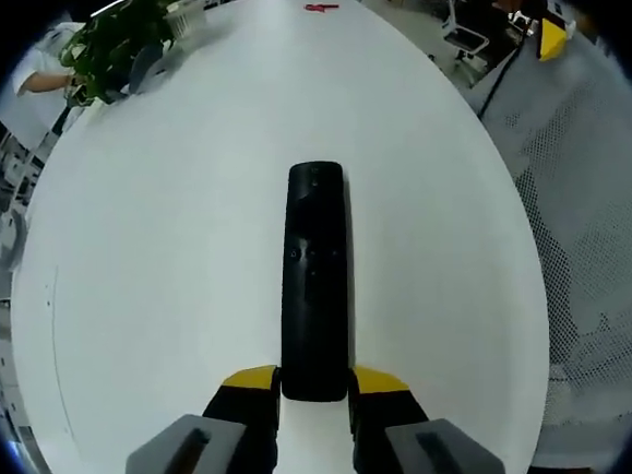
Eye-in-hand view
The spot at column 219, row 222 and the spot at column 331, row 71: which one is nearer to the camera?
A: the spot at column 219, row 222
B: the spot at column 331, row 71
Answer: A
From where this photo was taken, how far away is the spot at column 253, row 180?
A: 0.170 metres
B: 0.252 metres
C: 0.115 metres
D: 0.077 metres
Answer: A
Find the distance between the spot at column 228, row 269 and the camera.
A: 0.288 metres
B: 0.146 metres
C: 0.566 metres
Answer: B
The spot at column 261, row 186 is how far from the spot at column 253, row 180?
Answer: 0.009 metres
The spot at column 412, row 93 is how far from the camera?
A: 0.201 metres
B: 0.057 metres
C: 0.107 metres
Answer: A
How far into the scene is the spot at column 398, row 345, counting from the camera?
A: 0.122 metres
B: 0.575 metres
C: 1.249 metres
D: 0.264 metres
Answer: A
How far from the camera would you say the spot at column 261, row 186 is?
A: 0.167 metres
B: 0.348 metres
Answer: A
How far does the spot at column 412, row 93 sit from the spot at column 219, row 222?
A: 0.374 metres
B: 0.232 metres
Answer: B
